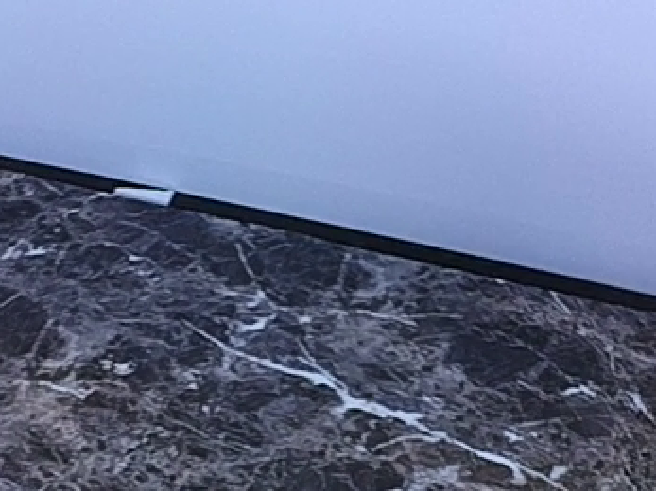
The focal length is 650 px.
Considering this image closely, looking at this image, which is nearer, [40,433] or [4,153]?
[40,433]

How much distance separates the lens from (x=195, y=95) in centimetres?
53.1

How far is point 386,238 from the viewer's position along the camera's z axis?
57.2 centimetres

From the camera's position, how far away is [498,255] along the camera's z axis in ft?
1.837

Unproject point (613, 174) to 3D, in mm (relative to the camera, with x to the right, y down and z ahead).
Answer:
(221, -55, 467)

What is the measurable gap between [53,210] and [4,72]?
0.490ft

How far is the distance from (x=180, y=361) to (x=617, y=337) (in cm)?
34.8

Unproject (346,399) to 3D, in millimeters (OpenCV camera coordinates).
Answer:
(13, 110, 455)

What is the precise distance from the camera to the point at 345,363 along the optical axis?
0.475 m

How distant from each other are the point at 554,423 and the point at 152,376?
11.74 inches

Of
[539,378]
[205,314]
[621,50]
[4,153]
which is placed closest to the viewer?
[621,50]

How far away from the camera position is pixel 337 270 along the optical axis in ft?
1.757

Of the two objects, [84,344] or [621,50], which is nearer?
[621,50]

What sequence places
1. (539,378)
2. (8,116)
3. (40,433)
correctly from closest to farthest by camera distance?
(40,433)
(539,378)
(8,116)

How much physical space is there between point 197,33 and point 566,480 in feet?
1.417

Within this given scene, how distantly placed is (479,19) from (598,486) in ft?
1.093

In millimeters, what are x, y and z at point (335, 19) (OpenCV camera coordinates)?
(5, -162, 446)

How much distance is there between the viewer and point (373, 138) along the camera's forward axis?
1.678 ft

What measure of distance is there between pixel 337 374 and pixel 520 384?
0.451 feet

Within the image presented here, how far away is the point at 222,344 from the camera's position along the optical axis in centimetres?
48.5

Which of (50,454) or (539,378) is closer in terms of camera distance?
(50,454)

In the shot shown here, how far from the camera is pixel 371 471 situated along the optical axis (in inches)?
16.39

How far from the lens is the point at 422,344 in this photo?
1.598 ft
